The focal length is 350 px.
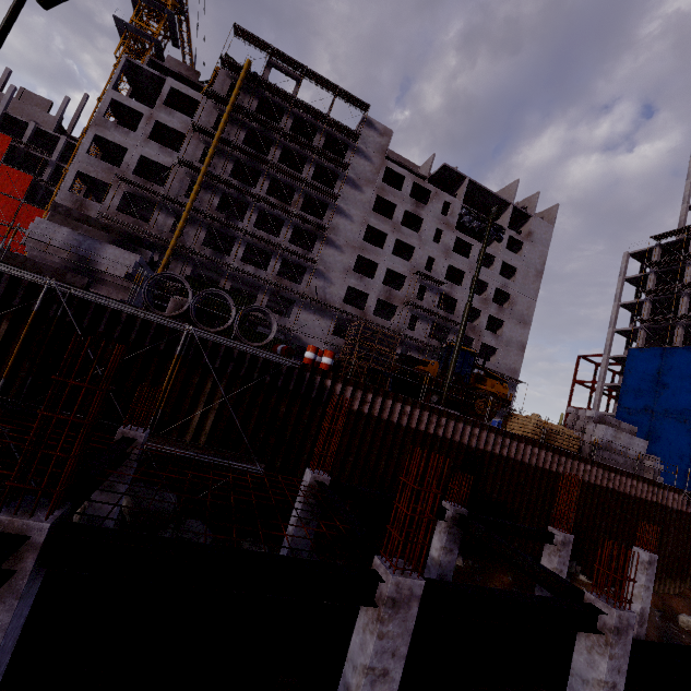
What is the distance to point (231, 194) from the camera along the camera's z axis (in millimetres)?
36877

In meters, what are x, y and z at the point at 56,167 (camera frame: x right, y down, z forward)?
(-44.57, -27.42, 53.89)

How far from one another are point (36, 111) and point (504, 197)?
7373 centimetres

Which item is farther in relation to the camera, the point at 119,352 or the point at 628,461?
the point at 628,461

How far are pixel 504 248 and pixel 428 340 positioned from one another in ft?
59.2

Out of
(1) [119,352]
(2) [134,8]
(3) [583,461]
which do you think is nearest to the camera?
(1) [119,352]

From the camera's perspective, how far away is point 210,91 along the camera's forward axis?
35241 millimetres

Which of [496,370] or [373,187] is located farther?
[496,370]

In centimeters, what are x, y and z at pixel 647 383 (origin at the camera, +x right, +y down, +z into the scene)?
(3594, 455, 4143)

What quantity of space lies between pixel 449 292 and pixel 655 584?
108 ft

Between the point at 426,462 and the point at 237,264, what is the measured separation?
29.0 metres

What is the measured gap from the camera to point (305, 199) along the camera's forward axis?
41.8 metres

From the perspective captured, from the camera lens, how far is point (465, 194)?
50.7 meters

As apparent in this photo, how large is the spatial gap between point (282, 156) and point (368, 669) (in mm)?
46487

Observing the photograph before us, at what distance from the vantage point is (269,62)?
3879 cm

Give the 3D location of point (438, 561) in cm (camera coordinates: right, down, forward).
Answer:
(298, 693, 1121)

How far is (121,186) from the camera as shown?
3355cm

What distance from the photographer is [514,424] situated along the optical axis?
68.8 feet

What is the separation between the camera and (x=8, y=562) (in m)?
3.74

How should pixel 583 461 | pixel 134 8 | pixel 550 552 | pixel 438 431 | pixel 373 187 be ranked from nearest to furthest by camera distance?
pixel 550 552, pixel 438 431, pixel 583 461, pixel 373 187, pixel 134 8

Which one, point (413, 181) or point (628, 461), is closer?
point (628, 461)

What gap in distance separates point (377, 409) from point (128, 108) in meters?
40.6

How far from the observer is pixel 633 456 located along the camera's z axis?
21.8 metres
